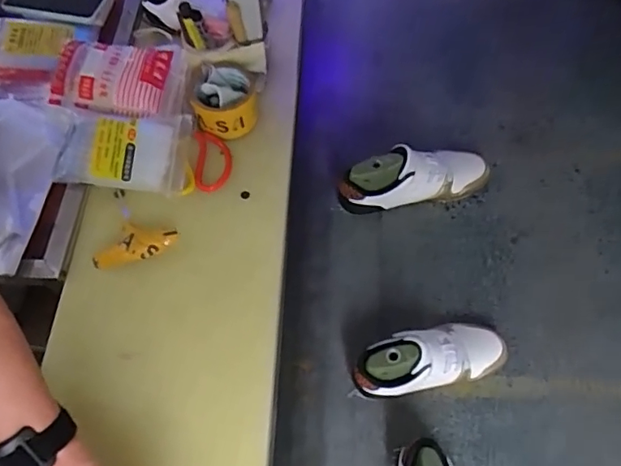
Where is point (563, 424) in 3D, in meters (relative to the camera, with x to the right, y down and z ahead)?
(0.295, 0.223, 0.615)

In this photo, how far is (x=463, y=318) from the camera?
2.226ft

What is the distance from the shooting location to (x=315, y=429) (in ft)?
2.03

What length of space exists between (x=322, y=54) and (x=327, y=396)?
22.68 inches

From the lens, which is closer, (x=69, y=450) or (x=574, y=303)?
(x=69, y=450)

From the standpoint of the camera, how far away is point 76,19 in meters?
0.82

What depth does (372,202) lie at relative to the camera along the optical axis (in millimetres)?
728

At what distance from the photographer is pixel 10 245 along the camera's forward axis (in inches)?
25.53

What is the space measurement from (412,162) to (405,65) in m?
0.27

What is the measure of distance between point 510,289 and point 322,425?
0.30 meters

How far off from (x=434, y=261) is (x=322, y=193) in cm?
18.3

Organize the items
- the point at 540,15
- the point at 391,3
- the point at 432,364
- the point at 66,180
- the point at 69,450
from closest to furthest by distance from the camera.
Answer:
the point at 69,450
the point at 432,364
the point at 66,180
the point at 391,3
the point at 540,15

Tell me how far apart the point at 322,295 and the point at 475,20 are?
2.013ft

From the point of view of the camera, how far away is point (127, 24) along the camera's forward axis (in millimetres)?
872

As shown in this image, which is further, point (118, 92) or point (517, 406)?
point (118, 92)

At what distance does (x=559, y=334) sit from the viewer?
666 millimetres

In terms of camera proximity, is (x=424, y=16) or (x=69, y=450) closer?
(x=69, y=450)

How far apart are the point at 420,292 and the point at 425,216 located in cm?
11.8

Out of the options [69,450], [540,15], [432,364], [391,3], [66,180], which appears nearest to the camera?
[69,450]

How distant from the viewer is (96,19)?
0.82 m

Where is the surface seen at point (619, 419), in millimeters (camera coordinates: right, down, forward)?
(357, 215, 610)

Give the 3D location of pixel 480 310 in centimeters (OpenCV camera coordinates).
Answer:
(22.0, 10.1, 68.4)

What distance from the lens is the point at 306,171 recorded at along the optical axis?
0.77 meters
